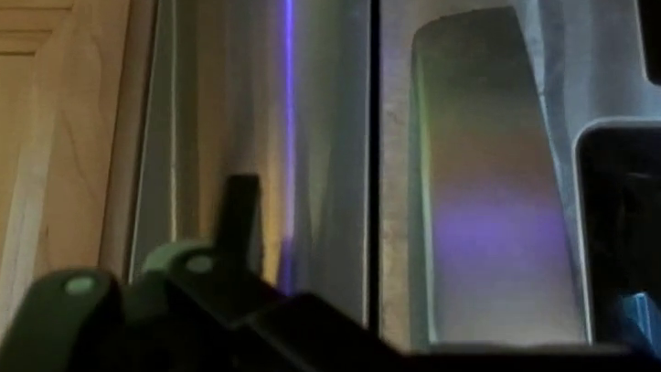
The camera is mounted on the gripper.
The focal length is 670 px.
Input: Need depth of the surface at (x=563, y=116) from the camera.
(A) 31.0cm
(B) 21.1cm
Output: B
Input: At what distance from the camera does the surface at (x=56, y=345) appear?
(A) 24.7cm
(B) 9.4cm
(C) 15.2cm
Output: B
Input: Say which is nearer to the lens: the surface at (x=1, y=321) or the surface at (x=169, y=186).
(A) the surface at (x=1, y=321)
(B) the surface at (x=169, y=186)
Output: B
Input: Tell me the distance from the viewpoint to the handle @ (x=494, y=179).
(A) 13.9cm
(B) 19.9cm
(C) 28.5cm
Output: B
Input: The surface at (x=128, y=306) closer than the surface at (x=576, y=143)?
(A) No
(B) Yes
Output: B
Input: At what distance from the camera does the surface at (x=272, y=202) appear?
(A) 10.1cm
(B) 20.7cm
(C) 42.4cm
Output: B
